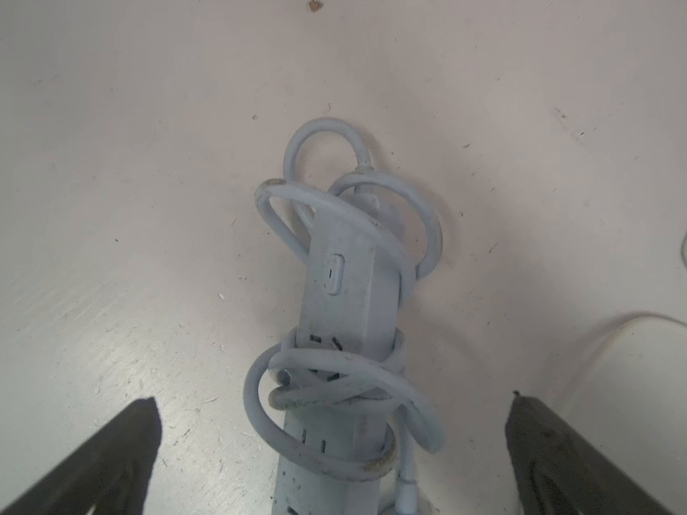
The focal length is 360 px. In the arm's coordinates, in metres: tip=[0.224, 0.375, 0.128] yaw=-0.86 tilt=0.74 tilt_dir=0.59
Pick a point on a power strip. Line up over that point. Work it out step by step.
Power strip: at (335, 363)
Spot straight below the gripper: (296, 374)
Gap right in the picture ≈ 0.014 m
Gap up in the picture ≈ 0.005 m
Picture right, in the arm's axes = (cos(yaw), sin(yaw)) = (cos(-0.86), sin(-0.86)) = (0.652, -0.758)
Picture up, in the arm's axes = (-sin(yaw), cos(yaw)) = (0.758, 0.652)
Move = gap right × picture right + gap up × picture up = 0.014 × (0.652, -0.758) + 0.005 × (0.758, 0.652) = (0.013, -0.007) m
Goal = tip + move = (0.224, 0.375) + (0.013, -0.007) = (0.237, 0.368) m
Distance to move = √(0.013² + (-0.007)²) = 0.015 m
Already lined up (within 0.02 m)? 0.015 < 0.02, so yes
